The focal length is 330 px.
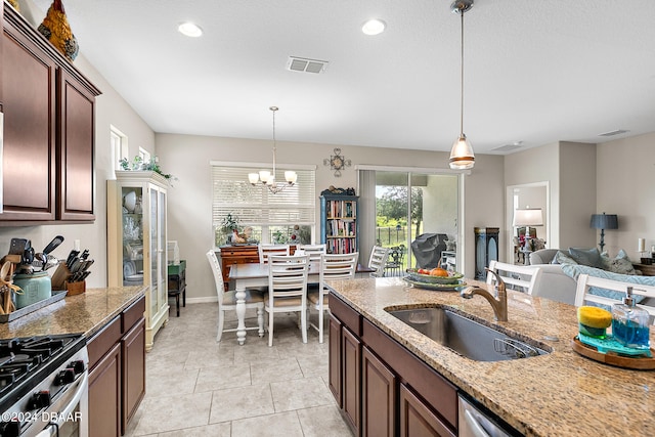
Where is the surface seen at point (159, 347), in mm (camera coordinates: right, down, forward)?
(-1797, 1377, 3488)

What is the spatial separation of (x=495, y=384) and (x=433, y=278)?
1247 millimetres

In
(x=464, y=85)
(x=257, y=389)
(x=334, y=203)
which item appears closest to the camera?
(x=257, y=389)

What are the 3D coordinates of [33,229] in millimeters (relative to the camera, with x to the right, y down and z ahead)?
(-1926, 74, 2139)

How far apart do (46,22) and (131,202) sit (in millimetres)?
1931

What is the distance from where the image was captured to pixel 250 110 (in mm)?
4191

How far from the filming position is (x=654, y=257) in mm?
5004

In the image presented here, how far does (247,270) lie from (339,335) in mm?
1953

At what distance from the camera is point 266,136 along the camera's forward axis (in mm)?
5527

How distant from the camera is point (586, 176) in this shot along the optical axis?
601 cm

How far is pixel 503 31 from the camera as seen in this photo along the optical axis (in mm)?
2455

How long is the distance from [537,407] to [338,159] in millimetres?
5585

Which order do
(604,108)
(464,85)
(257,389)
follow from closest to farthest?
(257,389) < (464,85) < (604,108)

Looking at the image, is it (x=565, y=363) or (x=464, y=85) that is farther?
(x=464, y=85)

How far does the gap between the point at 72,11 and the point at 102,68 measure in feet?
2.88

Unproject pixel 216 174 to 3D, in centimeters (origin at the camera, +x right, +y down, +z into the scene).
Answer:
(-189, -75, 556)

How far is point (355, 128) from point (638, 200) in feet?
16.0

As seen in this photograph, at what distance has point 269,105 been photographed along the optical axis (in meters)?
4.04

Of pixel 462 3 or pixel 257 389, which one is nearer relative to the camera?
pixel 462 3

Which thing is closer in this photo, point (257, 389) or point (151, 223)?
point (257, 389)

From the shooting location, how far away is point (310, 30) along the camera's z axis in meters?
2.45

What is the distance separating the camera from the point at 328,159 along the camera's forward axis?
610 centimetres

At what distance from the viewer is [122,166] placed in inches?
141
